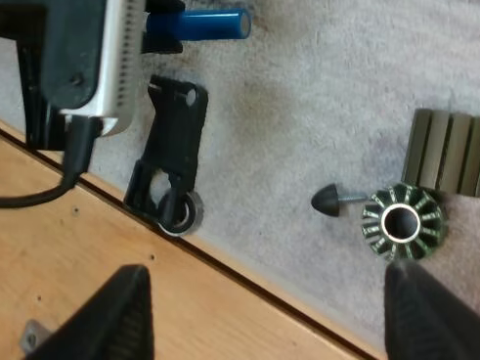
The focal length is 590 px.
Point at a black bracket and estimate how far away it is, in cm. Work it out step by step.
Location: (171, 150)
Endpoints: (159, 227), (190, 82)
Apparent size = √((190 - 159)² + (227 - 82)²) = 148 px
Real size ≈ 9.7 cm
Distance from the camera = focal length · real size / apparent size = 590 · 9.7 / 148 = 38.7 cm
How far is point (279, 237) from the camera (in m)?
0.364
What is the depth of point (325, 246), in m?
0.353
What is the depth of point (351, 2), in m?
0.360
